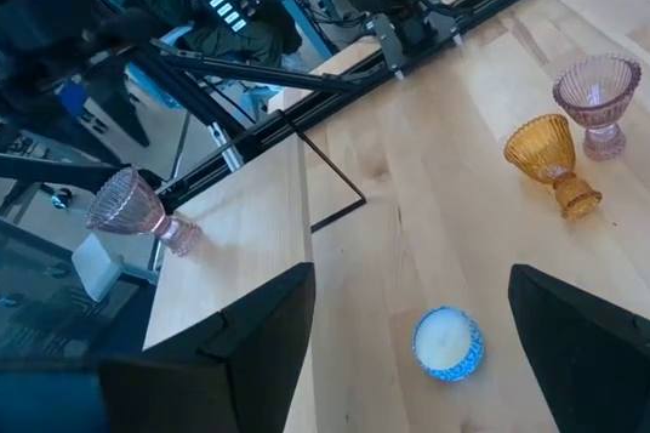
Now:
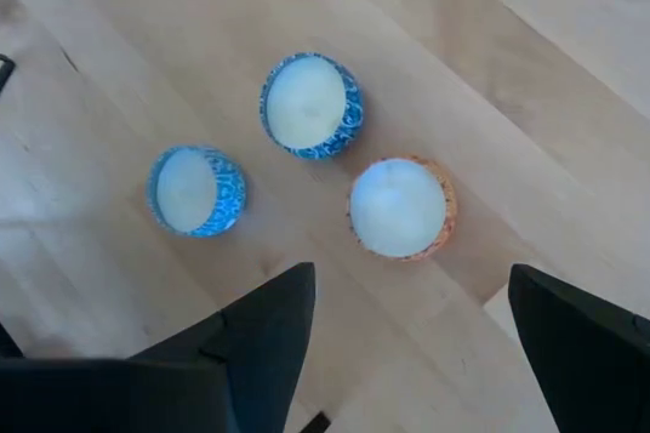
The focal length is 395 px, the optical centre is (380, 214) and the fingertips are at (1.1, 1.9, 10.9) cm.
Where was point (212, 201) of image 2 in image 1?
[459, 358]
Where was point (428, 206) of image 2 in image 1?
out of view
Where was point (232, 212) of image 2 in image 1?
[465, 372]
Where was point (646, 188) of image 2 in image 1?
out of view
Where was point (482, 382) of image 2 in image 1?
out of view
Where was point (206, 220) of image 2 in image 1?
[448, 368]
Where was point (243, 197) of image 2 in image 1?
[477, 365]
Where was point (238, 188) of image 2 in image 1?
[478, 357]
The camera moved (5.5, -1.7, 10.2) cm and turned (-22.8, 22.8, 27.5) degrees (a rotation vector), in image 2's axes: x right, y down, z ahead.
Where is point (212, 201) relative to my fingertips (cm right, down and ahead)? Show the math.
In image 1: (459, 358)
Lens distortion: small
Corrected for the turn = (459, 358) rotated by (22.8, -22.8, -27.5) degrees = (321, 185)
Shift in x = 321 - 212 = 109 px
Pixels from centre = 321 - 380 = -59 px
Depth = (focal length * move right - pixels from centre * move ahead) / shift = (395 * 5.5 - (-59) * 10.2) / 109 = (2172.5 - (-601.8)) / 109 = 2774.3 / 109 = 25.5 cm
Right of the camera = (x - centre x) * depth / focal length = (212 - 380) * 25.5 / 395 = -10.8 cm
Down from the camera = (y - centre y) * depth / focal length = (201 - 214) * 25.5 / 395 = -0.8 cm
From the fingertips = (right, down, depth) - fingertips = (-10.8, -0.8, 25.5) - (1.1, 1.9, 10.9) = (-11.9, -2.7, 14.6) cm
Is that point where the fingertips would close? no
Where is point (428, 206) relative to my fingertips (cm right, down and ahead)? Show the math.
In image 1: out of view, so can't triangulate
Depth ~ 21.6 cm
Right of the camera = (x - centre x) * depth / focal length = (428 - 380) * 21.6 / 395 = 2.6 cm
Down from the camera = (y - centre y) * depth / focal length = (206 - 214) * 21.6 / 395 = -0.4 cm
From the fingertips = (right, down, depth) - fingertips = (2.6, -0.4, 21.6) - (1.1, 1.9, 10.9) = (1.5, -2.3, 10.7) cm
Is that point where the fingertips would close? no
